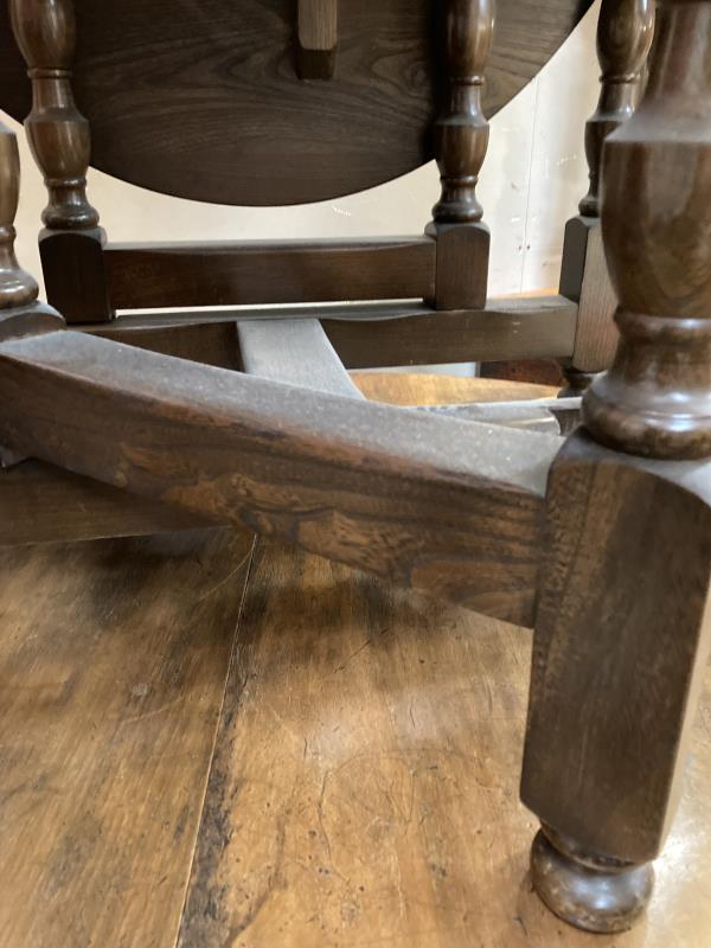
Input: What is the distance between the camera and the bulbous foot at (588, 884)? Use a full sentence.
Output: The camera sees the bulbous foot at (588, 884) at a depth of 0.484 m.
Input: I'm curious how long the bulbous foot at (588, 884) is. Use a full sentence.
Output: Taking its longest dimension, the bulbous foot at (588, 884) measures about 0.047 m.
